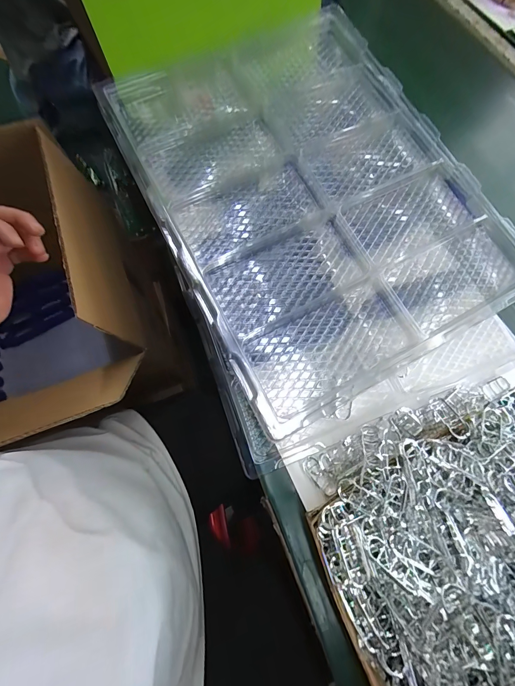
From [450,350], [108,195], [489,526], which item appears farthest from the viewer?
[108,195]

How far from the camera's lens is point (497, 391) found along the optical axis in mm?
406

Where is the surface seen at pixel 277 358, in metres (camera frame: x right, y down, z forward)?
(0.027, 0.015, 0.376)

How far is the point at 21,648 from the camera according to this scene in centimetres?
25.0

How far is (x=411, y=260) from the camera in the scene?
0.401 metres

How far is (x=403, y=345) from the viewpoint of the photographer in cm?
37.9

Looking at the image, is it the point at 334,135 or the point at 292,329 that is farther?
the point at 334,135

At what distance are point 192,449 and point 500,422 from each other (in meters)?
0.504

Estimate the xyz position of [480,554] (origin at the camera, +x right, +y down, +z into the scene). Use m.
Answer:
(0.210, 0.195, 0.303)

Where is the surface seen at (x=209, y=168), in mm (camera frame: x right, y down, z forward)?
(-65, -249, 418)

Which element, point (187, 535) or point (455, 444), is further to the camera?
point (187, 535)

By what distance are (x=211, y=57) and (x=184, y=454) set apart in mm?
663

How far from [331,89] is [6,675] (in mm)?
712

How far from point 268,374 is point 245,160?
12.00 inches

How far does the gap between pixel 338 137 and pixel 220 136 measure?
0.568 ft

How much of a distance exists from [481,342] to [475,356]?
0.022m

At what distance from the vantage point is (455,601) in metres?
0.290

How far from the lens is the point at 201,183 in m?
0.419

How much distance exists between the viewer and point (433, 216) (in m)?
0.414

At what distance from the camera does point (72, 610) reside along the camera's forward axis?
0.287 metres

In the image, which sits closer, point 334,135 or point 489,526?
point 489,526

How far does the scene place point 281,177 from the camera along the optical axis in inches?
16.14

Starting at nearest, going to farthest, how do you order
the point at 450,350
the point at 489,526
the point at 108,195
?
the point at 489,526 < the point at 450,350 < the point at 108,195
